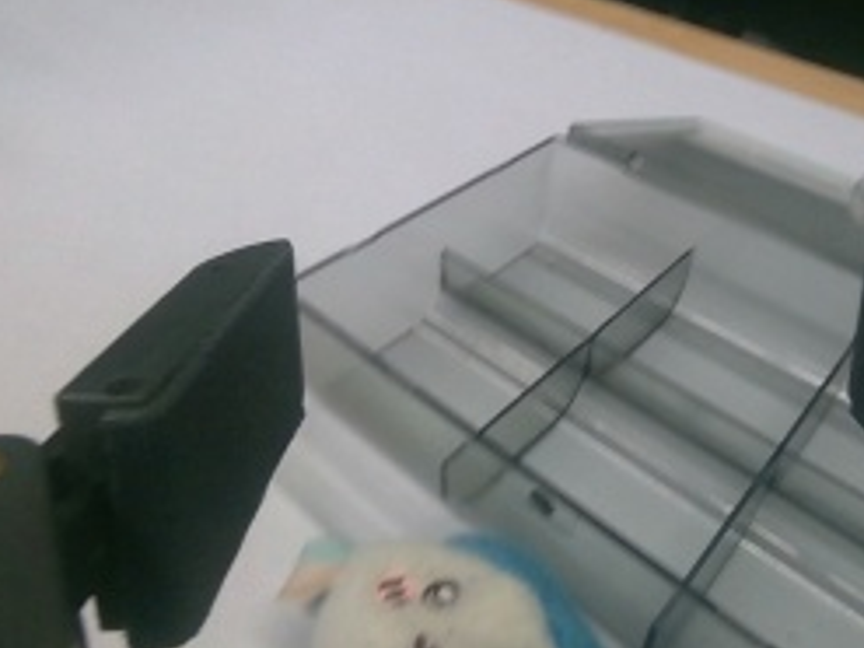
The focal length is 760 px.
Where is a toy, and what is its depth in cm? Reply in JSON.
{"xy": [418, 597], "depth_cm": 17.2}
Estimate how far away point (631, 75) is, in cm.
42.1
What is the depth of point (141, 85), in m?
0.369
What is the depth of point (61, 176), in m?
0.305
